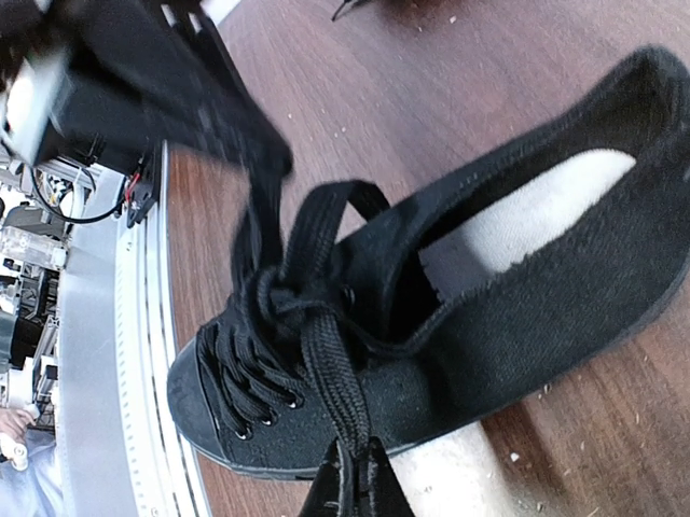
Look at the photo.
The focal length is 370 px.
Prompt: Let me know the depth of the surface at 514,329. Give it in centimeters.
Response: 8.3 centimeters.

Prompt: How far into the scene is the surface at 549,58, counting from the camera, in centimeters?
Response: Looks like 13.6 centimeters.

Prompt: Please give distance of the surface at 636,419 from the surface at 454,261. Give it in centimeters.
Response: About 8.5 centimeters apart.

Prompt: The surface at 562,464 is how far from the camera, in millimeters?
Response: Approximately 97 millimeters.

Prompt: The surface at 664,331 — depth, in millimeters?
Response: The camera is 89 millimeters from the surface at 664,331.

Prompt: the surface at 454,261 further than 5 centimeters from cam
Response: Yes.

